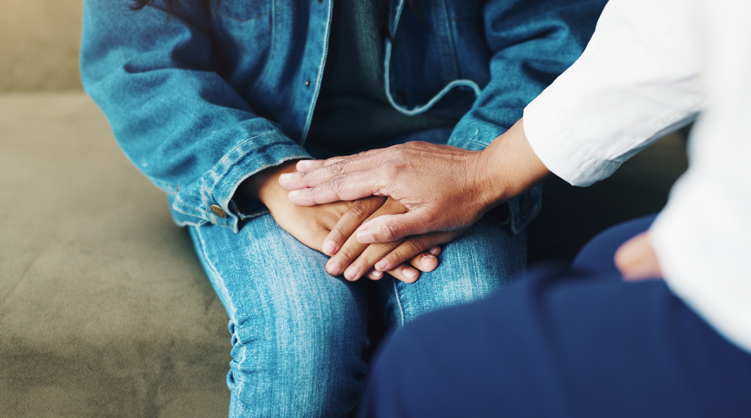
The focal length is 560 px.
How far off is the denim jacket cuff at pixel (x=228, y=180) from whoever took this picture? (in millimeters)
approximately 446 millimeters
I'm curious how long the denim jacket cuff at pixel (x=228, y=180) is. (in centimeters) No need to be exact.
approximately 12 centimeters
